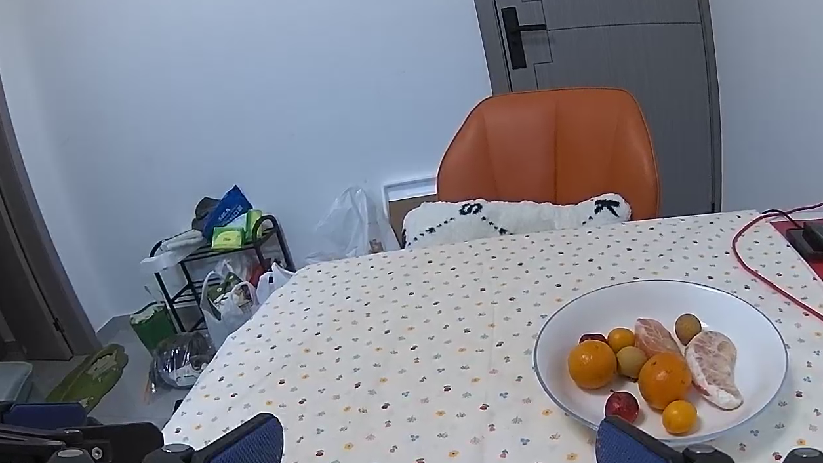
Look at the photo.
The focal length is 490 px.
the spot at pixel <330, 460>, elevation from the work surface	0.0 cm
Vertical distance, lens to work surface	26.8 cm
